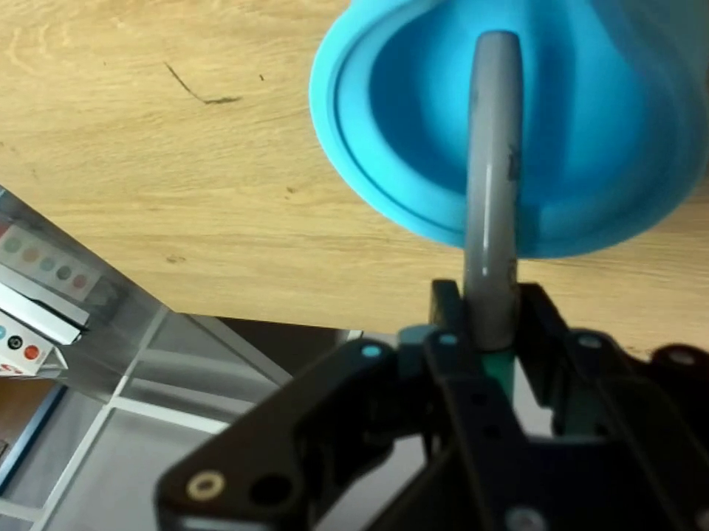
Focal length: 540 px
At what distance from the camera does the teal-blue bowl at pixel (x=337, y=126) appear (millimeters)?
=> I'd estimate 155 millimeters.
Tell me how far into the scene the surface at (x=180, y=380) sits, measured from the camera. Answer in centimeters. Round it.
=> About 104 centimeters from the camera.
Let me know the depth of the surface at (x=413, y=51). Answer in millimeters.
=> Depth: 169 millimeters.
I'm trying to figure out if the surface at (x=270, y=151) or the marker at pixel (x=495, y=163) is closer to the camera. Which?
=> The marker at pixel (x=495, y=163).
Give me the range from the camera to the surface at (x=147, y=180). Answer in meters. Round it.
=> The surface at (x=147, y=180) sits about 0.37 meters away.
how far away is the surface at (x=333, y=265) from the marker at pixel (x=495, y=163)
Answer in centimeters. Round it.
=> roughly 25 centimeters
